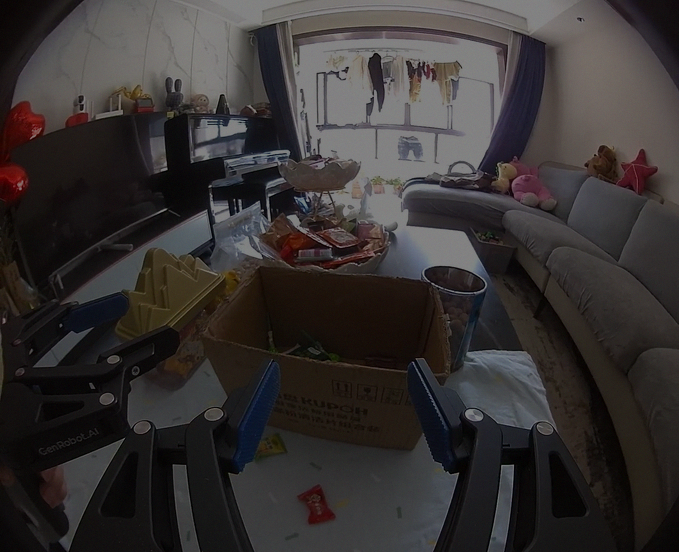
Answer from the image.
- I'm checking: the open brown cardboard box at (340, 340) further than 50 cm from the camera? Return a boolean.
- False
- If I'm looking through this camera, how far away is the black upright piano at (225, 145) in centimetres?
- Around 174.0 cm.
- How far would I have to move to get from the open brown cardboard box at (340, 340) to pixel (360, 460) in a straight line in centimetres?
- Around 17.5 cm.
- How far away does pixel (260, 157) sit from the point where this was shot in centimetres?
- Around 179.7 cm.
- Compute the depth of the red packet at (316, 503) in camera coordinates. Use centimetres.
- Around 20.3 cm.
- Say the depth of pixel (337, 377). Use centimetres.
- Around 20.5 cm.
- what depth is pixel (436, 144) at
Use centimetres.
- Around 338.4 cm.
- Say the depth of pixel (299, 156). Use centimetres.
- Around 240.1 cm.
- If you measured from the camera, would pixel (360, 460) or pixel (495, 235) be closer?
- Pixel (360, 460).
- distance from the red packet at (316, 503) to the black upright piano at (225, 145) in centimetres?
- Around 229.6 cm.
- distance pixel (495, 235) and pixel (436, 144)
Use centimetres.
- Around 260.6 cm.
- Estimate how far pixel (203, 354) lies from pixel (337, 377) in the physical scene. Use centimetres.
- Around 29.8 cm.
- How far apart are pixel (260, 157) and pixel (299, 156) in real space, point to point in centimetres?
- Around 71.4 cm.
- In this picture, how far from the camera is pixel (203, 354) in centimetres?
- Around 38.8 cm.
